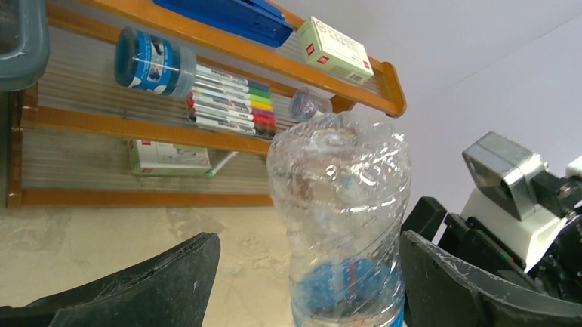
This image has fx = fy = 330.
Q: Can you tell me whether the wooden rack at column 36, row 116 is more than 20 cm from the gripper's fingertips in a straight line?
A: yes
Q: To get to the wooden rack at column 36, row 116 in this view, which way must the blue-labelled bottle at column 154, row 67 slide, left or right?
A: left
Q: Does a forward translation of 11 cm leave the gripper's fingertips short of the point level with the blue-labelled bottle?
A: yes
